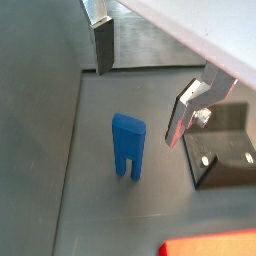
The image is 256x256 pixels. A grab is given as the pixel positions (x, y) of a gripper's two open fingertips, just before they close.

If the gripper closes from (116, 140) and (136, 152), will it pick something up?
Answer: No

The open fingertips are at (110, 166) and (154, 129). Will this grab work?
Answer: Yes

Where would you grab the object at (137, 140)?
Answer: [[103, 128], [155, 158]]

